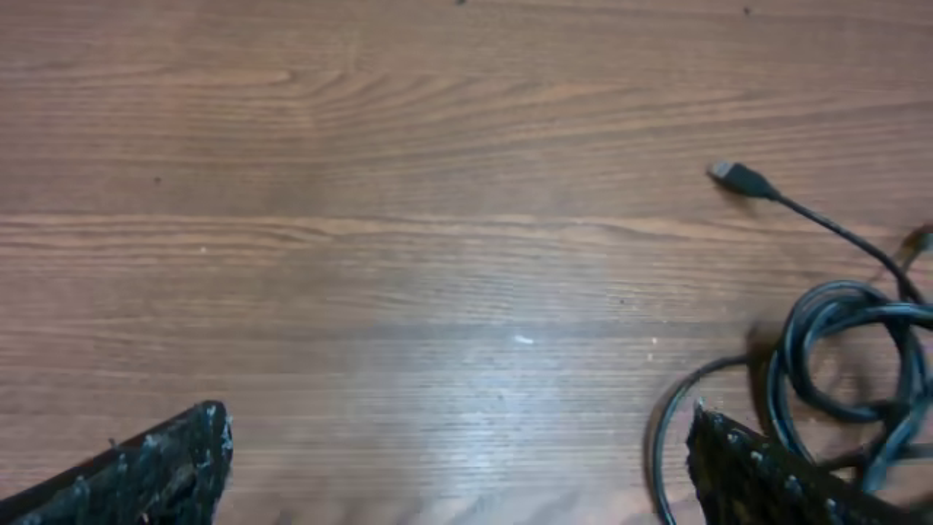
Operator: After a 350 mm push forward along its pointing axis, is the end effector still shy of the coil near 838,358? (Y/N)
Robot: N.
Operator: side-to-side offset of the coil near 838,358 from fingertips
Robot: 230 mm right.
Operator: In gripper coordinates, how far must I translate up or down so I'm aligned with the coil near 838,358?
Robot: 108 mm down.
